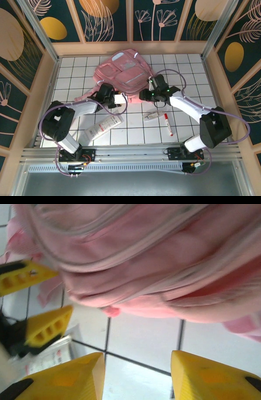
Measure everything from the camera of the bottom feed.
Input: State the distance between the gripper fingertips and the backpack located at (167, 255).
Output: approx 8.8 cm
